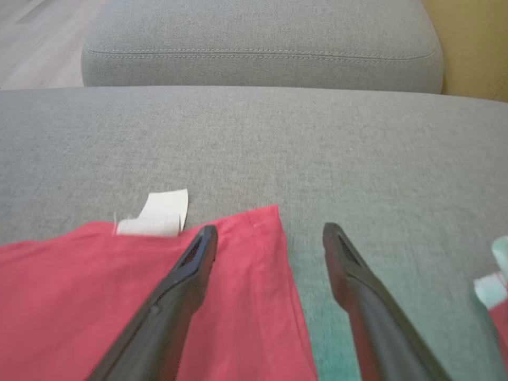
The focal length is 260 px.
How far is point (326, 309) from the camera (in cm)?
12.5
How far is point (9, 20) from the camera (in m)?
1.26
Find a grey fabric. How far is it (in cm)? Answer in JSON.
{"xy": [358, 44], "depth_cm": 33.3}
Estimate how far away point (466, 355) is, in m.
0.11
